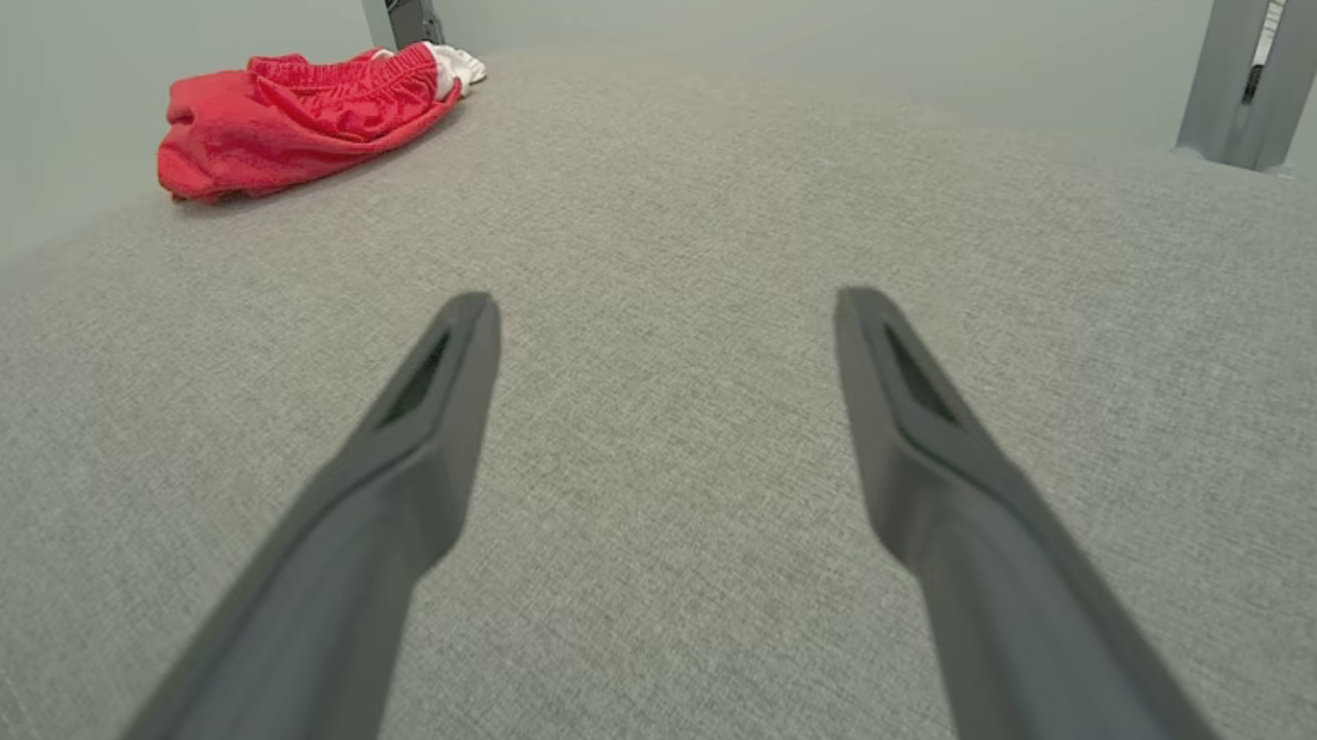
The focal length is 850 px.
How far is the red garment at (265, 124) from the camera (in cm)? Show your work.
Physical span ≈ 15.8 cm
Opposite edges: (158, 157), (435, 72)
Span in pixels = √((435 − 158)² + (157 − 72)²) = 290 px
Distance = focal length × physical span / span in pixels = 850 × 15.8 / 290 = 46.3 cm
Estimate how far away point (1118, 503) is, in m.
0.228
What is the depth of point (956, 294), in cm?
31.3
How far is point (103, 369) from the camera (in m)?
0.352
